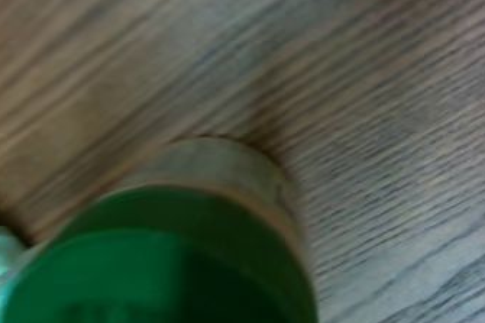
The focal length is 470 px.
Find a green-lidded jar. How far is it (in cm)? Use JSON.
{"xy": [161, 316], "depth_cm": 8.7}
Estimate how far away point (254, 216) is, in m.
0.099
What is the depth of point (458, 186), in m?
0.150
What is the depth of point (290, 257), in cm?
9.6
